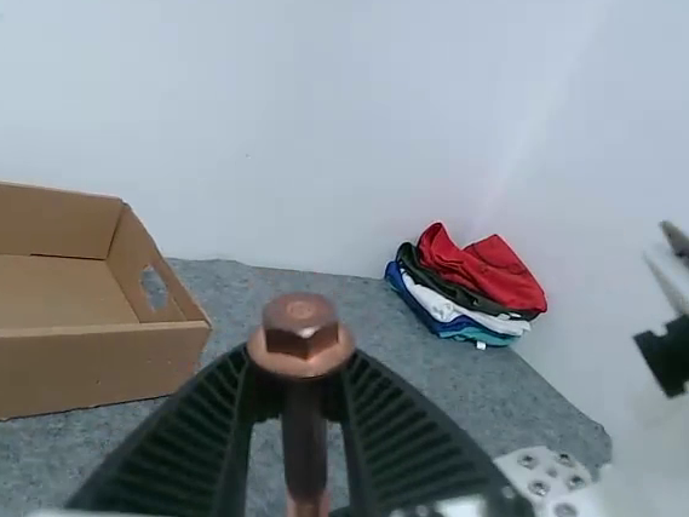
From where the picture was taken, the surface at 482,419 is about 58.2 centimeters away.
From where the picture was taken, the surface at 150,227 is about 55.0 centimeters away.
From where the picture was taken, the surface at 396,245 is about 76.7 centimeters away.
